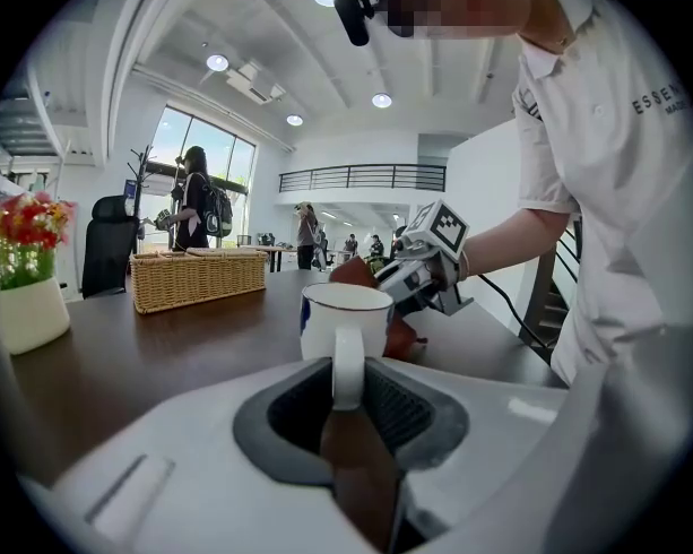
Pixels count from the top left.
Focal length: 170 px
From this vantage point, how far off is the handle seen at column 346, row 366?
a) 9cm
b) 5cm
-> a
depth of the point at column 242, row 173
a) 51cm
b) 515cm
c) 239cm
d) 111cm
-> b
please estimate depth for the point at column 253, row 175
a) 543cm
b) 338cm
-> a
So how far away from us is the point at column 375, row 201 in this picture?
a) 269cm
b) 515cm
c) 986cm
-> b
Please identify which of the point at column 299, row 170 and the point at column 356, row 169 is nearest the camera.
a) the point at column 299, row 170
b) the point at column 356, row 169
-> b
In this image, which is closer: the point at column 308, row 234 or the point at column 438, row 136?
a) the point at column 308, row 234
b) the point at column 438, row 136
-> a
